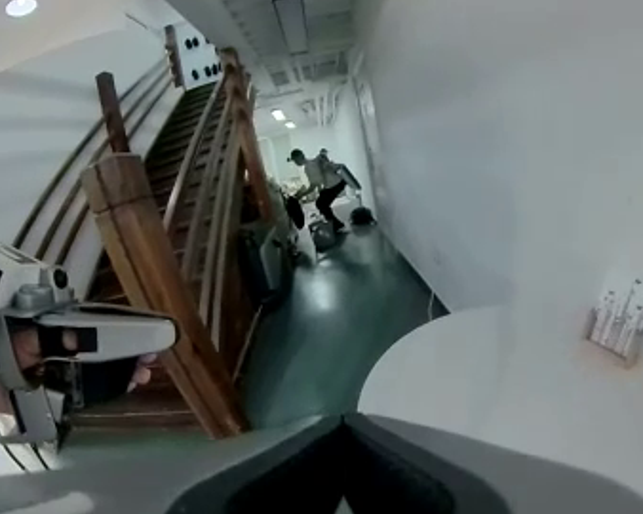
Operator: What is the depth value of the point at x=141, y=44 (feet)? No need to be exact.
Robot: 11 feet.
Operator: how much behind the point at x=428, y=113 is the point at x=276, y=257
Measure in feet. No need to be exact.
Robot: 4 feet.
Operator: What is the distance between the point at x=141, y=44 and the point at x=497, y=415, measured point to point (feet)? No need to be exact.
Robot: 18 feet.
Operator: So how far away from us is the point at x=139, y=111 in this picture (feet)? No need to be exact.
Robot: 11 feet.
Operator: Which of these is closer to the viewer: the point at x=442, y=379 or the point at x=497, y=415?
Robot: The point at x=497, y=415.
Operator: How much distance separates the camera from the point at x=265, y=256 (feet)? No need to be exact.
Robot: 8 feet.
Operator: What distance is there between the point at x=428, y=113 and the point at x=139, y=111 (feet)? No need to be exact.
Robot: 12 feet.
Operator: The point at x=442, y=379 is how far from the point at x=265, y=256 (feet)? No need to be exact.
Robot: 7 feet.
